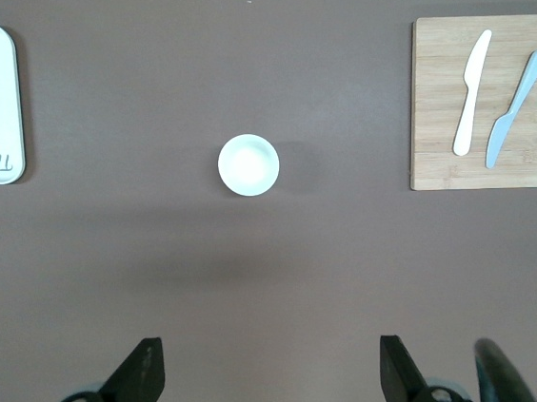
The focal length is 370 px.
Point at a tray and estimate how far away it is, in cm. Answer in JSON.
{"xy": [5, 102], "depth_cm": 51.9}
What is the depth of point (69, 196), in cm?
54.3
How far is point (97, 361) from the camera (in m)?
0.583
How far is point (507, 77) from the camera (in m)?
0.515
